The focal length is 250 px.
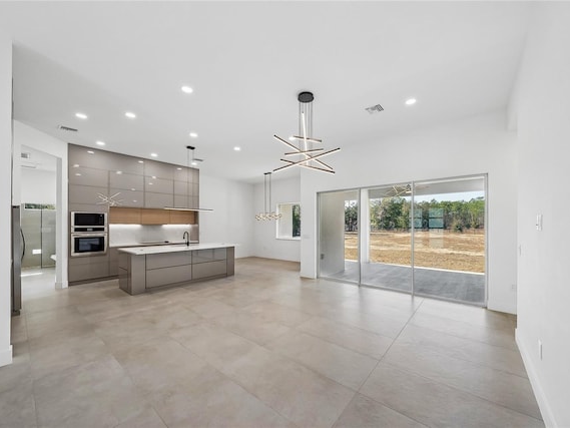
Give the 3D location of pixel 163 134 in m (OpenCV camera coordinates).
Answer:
(-2.57, -1.68, 5.32)

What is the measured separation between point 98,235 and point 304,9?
21.8ft

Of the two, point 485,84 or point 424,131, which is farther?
point 424,131

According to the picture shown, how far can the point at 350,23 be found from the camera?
234 cm

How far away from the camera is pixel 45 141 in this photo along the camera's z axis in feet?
17.2

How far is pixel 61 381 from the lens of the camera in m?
2.26

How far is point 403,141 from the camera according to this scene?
5.09 meters

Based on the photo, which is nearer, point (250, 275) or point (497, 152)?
point (497, 152)

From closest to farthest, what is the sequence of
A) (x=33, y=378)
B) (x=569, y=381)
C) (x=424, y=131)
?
(x=569, y=381) → (x=33, y=378) → (x=424, y=131)

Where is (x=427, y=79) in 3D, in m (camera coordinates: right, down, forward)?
(1.86, -1.75, 3.23)

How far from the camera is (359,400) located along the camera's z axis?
2.00 meters

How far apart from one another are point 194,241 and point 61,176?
390 centimetres

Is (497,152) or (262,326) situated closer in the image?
(262,326)

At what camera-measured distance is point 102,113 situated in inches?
169

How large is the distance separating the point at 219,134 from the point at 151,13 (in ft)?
10.1

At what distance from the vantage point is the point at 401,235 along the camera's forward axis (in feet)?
17.1

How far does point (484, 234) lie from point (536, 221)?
2.56 meters

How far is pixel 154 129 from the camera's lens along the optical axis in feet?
16.5

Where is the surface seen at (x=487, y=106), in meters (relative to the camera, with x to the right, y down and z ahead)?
(3.22, -1.70, 3.93)

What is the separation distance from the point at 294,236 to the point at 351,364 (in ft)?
25.5

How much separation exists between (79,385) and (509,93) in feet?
20.0

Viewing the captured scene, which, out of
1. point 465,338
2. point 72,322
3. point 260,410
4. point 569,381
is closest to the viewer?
point 569,381

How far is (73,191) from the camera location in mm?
5896
